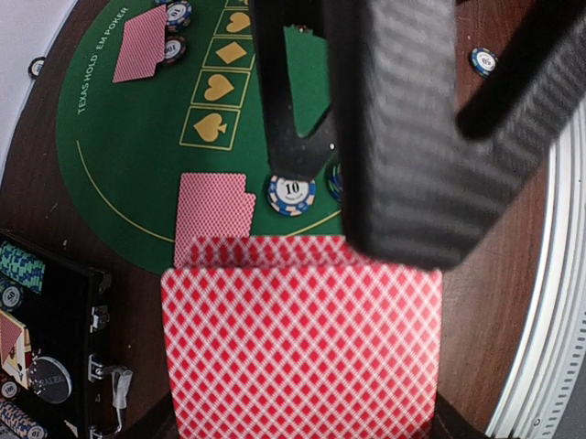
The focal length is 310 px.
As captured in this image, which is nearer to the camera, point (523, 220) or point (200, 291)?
point (200, 291)

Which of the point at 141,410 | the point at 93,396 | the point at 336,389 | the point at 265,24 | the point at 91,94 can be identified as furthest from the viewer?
the point at 91,94

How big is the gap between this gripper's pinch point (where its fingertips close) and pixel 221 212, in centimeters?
20.1

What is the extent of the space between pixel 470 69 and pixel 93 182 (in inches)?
17.44

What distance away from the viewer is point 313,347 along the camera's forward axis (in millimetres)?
62

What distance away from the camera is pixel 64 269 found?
251mm

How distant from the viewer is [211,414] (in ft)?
0.200

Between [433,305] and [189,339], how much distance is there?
0.178ft

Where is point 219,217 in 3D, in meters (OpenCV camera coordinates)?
(-0.073, -0.010, 0.268)

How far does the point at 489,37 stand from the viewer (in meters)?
0.286

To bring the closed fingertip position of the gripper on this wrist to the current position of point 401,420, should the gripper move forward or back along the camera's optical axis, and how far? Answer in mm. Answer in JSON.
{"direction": "back", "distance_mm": 32}

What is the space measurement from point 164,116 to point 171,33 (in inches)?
4.53

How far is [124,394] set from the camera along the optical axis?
0.266 metres

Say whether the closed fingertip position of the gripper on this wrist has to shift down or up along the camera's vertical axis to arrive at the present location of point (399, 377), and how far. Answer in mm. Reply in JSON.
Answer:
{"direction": "up", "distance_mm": 19}

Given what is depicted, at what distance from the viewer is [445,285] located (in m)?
0.272

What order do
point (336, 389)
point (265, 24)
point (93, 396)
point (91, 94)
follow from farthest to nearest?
point (91, 94)
point (93, 396)
point (265, 24)
point (336, 389)

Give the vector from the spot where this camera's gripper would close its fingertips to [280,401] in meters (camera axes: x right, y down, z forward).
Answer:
(-0.006, -0.014, -0.032)

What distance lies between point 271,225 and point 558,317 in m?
0.344

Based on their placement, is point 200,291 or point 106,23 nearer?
point 200,291

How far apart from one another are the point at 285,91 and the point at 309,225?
0.607 feet

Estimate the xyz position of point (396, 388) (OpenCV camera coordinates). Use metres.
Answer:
(0.022, 0.036, 0.062)

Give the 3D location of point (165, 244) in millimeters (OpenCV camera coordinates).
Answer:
(-132, 16, 279)

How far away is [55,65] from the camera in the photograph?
0.301 meters

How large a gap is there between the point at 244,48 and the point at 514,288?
386 millimetres

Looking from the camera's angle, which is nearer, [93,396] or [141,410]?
[93,396]

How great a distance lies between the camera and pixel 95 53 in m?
0.297

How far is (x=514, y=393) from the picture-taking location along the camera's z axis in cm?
26.1
